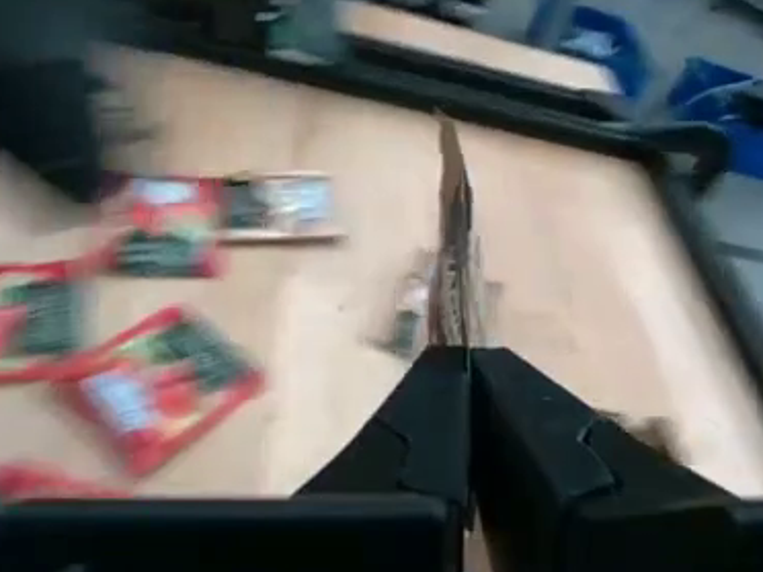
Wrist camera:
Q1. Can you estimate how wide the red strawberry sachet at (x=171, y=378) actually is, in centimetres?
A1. 7.1

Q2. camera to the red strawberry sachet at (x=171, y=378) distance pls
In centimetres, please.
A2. 30.1

